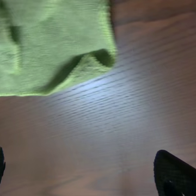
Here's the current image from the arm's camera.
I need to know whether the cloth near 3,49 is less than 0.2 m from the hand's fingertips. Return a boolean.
true
